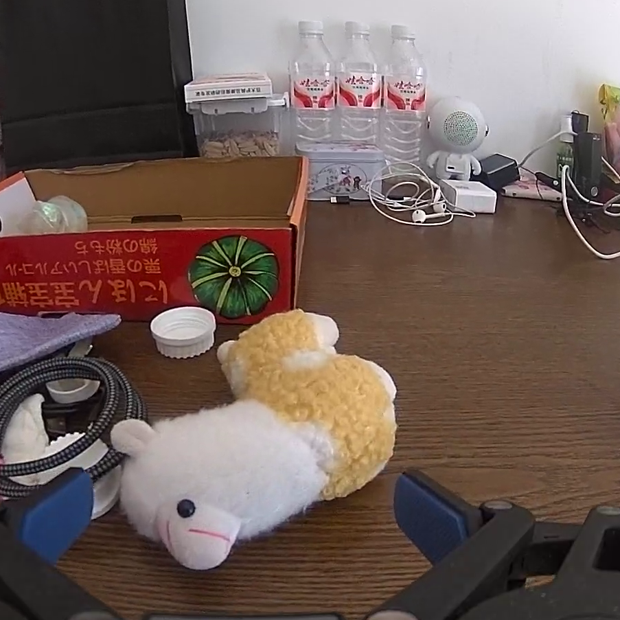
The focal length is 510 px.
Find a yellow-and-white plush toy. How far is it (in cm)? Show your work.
Location: (307, 430)
Edges: (124, 511), (377, 366)
Size in pixels = √((377 − 124)² + (511 − 366)²) = 292 px
Actual size ≈ 11.8 cm
Distance from the camera = focal length × actual size ÷ size in pixels = 510 × 11.8 ÷ 292 = 20.6 cm
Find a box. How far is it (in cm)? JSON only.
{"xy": [211, 235], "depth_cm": 31.3}
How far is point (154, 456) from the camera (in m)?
0.190
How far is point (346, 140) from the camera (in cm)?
61.4
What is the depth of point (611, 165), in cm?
59.1
